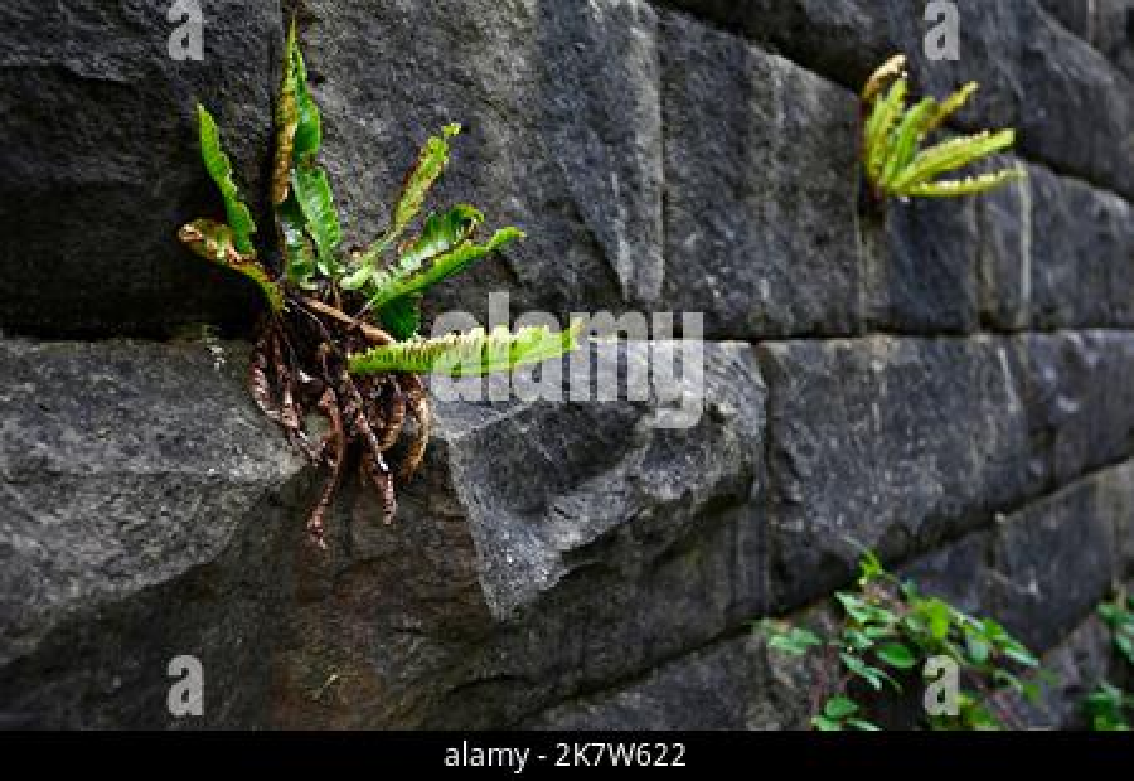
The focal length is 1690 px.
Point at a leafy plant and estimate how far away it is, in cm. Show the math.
Location: (351, 301)
Edges: (291, 28), (417, 467)
Size in pixels = √((417 − 291)² + (467 − 28)²) = 457 px
True size ≈ 35.4 cm
Distance from the camera = focal length × true size ÷ size in pixels = 1690 × 35.4 ÷ 457 = 130.9 cm
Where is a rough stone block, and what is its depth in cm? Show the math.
Location: (540, 555)
Edges: (278, 696), (762, 444)
Size in pixels = √((762 − 278)² + (696 − 444)²) = 546 px
True size ≈ 47.9 cm
Distance from the camera = focal length × true size ÷ size in pixels = 1690 × 47.9 ÷ 546 = 148.3 cm
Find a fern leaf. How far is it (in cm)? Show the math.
Location: (469, 351)
Edges: (351, 364), (575, 341)
Size in pixels = √((575 − 351)² + (364 − 341)²) = 225 px
True size ≈ 16.8 cm
Distance from the camera = focal length × true size ÷ size in pixels = 1690 × 16.8 ÷ 225 = 126.2 cm
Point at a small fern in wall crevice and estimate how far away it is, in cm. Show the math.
Location: (910, 134)
Edges: (860, 96), (1001, 185)
Size in pixels = √((1001 − 860)² + (185 − 96)²) = 167 px
True size ≈ 19.6 cm
Distance from the camera = focal length × true size ÷ size in pixels = 1690 × 19.6 ÷ 167 = 198.3 cm
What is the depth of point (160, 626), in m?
1.192
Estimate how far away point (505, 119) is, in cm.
149.5
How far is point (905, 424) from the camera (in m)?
2.098
